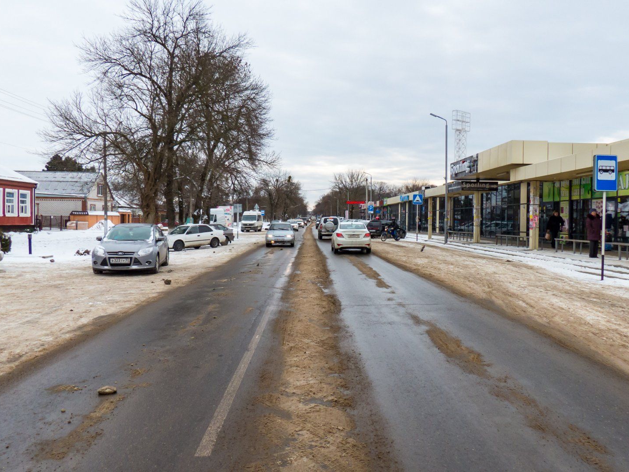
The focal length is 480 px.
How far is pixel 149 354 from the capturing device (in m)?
5.78

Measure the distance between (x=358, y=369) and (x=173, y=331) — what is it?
3.06 metres

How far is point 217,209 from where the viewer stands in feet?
182

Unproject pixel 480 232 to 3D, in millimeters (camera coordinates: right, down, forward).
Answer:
(12259, -273, 35694)

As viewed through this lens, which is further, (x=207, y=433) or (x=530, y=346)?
(x=530, y=346)

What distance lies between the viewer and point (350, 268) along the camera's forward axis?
51.4 ft

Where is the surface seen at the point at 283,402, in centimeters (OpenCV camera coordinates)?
(-28, 149, 427)

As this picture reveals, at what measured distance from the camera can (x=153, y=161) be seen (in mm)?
26170

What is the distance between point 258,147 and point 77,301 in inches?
900

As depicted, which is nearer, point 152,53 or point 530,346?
point 530,346

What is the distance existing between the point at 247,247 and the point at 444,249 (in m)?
11.2

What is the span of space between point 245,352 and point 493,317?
14.6 feet

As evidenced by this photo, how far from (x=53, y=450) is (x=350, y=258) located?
16.5 metres

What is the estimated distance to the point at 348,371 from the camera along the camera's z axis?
5129 mm

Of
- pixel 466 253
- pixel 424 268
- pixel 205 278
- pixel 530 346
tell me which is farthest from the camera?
pixel 466 253

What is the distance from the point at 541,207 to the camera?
1159 inches

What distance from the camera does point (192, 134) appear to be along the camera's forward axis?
90.9 ft

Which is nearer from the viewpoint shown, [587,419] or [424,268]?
[587,419]

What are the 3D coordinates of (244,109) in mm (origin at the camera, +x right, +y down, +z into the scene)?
(-4272, -7768, 29232)

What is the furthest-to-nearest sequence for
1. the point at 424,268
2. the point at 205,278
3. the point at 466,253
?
the point at 466,253 > the point at 424,268 > the point at 205,278

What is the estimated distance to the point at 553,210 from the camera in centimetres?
2777

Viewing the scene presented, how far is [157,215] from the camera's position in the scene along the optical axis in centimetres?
3415

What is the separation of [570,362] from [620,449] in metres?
2.25
